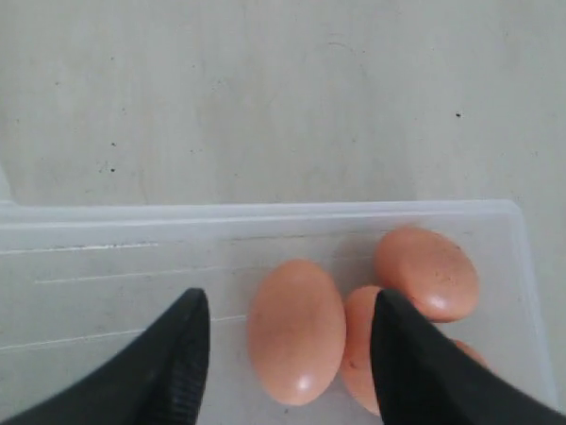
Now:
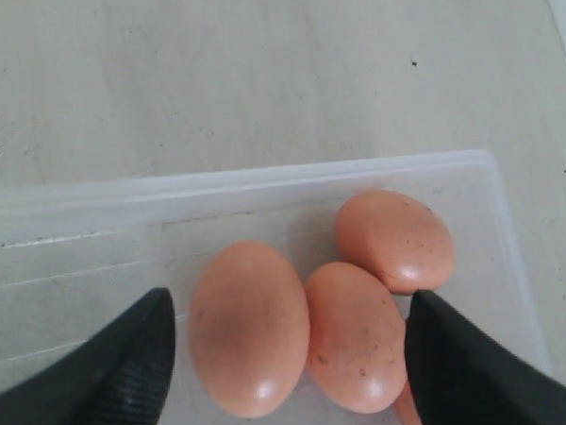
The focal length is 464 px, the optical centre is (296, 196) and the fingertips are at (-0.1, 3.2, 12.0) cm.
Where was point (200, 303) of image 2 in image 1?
[258, 307]
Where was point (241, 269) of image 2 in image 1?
[292, 282]
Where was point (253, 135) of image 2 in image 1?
[310, 171]
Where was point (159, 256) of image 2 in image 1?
[228, 265]
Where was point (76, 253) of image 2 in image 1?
[165, 256]
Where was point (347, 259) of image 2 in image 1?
[383, 284]
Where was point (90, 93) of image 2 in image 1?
[184, 129]
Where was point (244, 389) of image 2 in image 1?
[288, 380]
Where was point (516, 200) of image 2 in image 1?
[546, 247]
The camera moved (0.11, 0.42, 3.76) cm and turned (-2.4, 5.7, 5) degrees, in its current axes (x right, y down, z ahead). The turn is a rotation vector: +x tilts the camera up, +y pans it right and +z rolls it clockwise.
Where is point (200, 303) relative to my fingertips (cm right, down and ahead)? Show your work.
Match in image 1: (258, 307)
Lens distortion: small
Corrected for the turn = (258, 307) rotated by (2.4, -5.7, -5) degrees = (221, 293)
Shift in x = 221 - 200 = 21 px
Pixels from centre = 221 - 296 = -75 px
Depth = (focal length * move right - pixels from centre * move ahead) / shift = (464 * 0.11 - (-75) * 3.76) / 21 = (51.04 - (-282)) / 21 = 333.04 / 21 = 15.9 cm
Right of the camera = (x - centre x) * depth / focal length = (200 - 296) * 15.9 / 464 = -3.3 cm
Down from the camera = (y - centre y) * depth / focal length = (303 - 196) * 15.9 / 464 = 3.7 cm
Offset = (right, down, depth) - fingertips = (-3.3, 3.7, 15.9) - (-0.1, 3.2, 12.0) = (-3.2, 0.5, 3.9) cm
Between the fingers? no
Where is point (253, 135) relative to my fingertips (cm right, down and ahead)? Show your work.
Match in image 1: (310, 171)
Lens distortion: small
Corrected for the turn = (310, 171) rotated by (2.4, -5.7, -5) degrees = (261, 152)
Shift in y = 152 - 135 = 17 px
Pixels from centre = 152 - 196 = -44 px
Depth = (focal length * move down - pixels from centre * move ahead) / shift = (464 * 0.42 - (-44) * 3.76) / 17 = (194.88 - (-165.44)) / 17 = 360.32 / 17 = 21.2 cm
Right of the camera = (x - centre x) * depth / focal length = (253 - 296) * 21.2 / 464 = -2.0 cm
Down from the camera = (y - centre y) * depth / focal length = (135 - 196) * 21.2 / 464 = -2.8 cm
Offset = (right, down, depth) - fingertips = (-2.0, -2.8, 21.2) - (-0.1, 3.2, 12.0) = (-1.9, -6.0, 9.2) cm
Between the fingers? no
